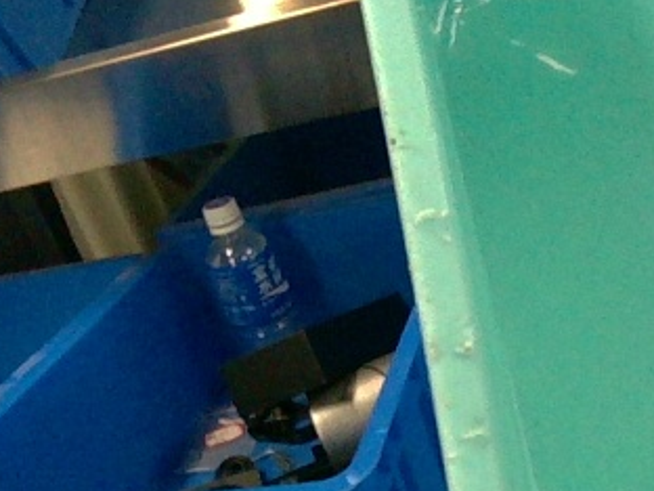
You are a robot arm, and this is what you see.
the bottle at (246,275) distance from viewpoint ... 77 centimeters.
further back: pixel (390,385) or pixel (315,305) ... Pixel (315,305).
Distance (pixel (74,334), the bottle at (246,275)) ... 15 centimeters.
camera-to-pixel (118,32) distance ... 78 centimeters.
